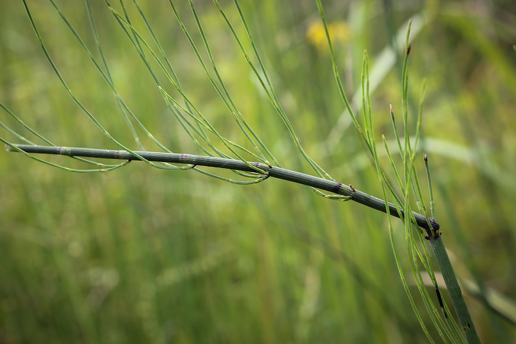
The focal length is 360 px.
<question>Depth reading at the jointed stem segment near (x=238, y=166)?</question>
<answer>14.7 cm</answer>
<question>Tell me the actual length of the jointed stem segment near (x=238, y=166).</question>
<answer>18.0 cm</answer>
